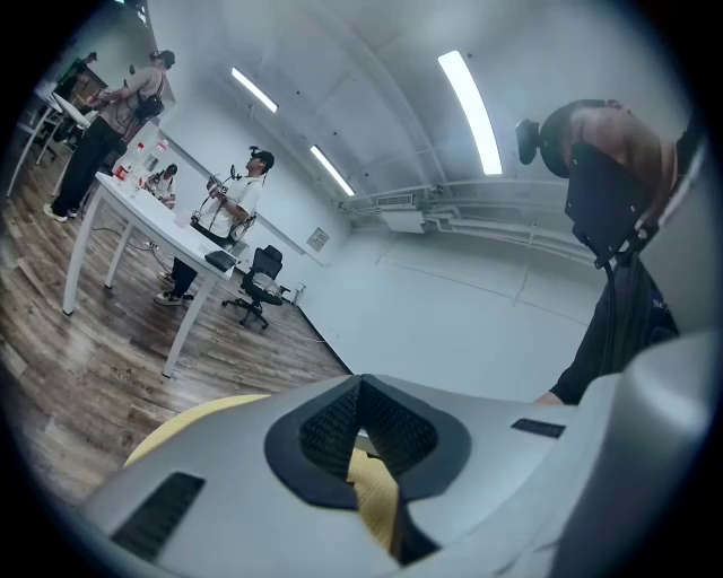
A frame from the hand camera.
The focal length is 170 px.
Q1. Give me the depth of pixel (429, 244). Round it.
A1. 3.6 m

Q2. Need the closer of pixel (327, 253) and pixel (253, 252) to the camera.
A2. pixel (253, 252)

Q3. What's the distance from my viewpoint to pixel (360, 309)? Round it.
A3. 3.9 m

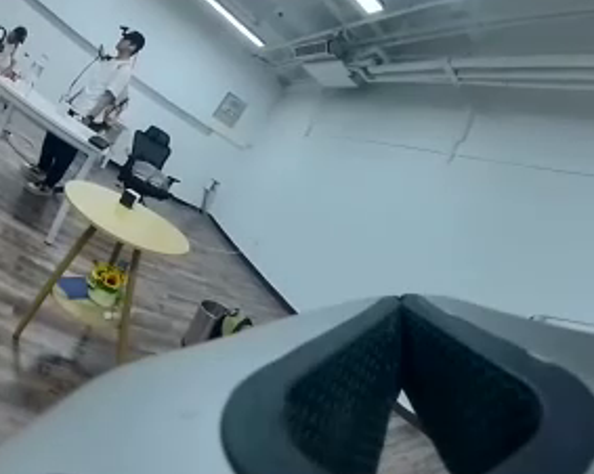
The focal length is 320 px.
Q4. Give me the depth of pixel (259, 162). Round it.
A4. 6.7 m

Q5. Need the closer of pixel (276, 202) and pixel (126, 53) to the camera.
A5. pixel (126, 53)

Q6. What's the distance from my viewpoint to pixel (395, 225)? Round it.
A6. 3.5 m

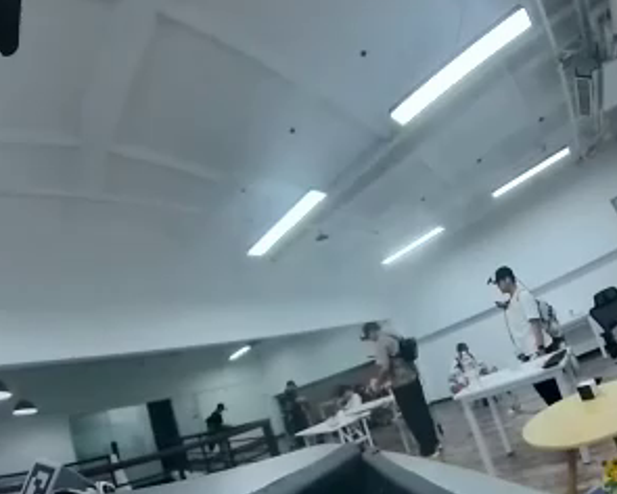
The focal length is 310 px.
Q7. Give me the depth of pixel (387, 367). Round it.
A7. 4.2 m

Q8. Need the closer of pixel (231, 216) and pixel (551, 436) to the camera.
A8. pixel (551, 436)

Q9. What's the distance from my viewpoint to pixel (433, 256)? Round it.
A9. 7.4 m

